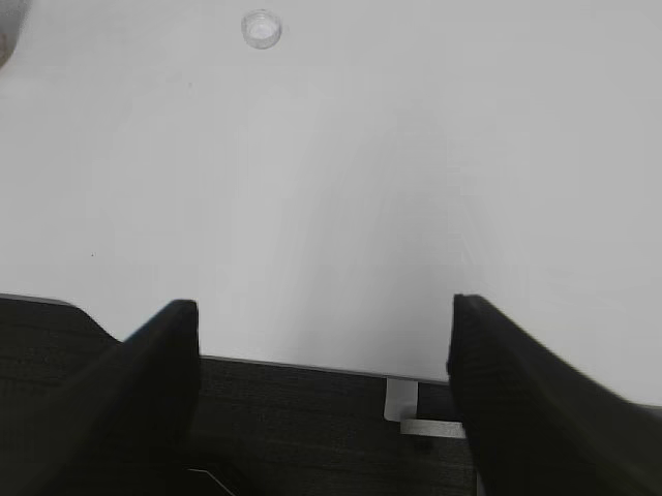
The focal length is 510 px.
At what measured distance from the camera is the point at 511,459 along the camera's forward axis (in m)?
0.089

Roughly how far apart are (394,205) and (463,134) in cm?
7.9

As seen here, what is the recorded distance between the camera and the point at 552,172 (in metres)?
0.369

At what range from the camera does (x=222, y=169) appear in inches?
14.28

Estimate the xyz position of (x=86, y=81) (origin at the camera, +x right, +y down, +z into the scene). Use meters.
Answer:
(-0.187, -0.112, 0.388)

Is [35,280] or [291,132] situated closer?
[35,280]

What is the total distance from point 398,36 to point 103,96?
233 millimetres

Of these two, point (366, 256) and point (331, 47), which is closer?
point (366, 256)

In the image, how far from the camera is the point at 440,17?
419mm

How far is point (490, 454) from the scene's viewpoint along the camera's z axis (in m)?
0.099

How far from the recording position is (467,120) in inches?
15.10

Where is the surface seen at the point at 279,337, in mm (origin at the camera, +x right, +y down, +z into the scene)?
(-34, 69, 321)

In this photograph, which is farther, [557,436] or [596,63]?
[596,63]

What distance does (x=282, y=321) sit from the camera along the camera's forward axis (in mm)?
324

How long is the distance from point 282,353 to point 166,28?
27.5 cm

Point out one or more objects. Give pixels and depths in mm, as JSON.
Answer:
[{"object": "metal bracket", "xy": [414, 408], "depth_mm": 944}]

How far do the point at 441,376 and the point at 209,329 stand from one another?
0.148 meters

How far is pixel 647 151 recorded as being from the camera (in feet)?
1.240
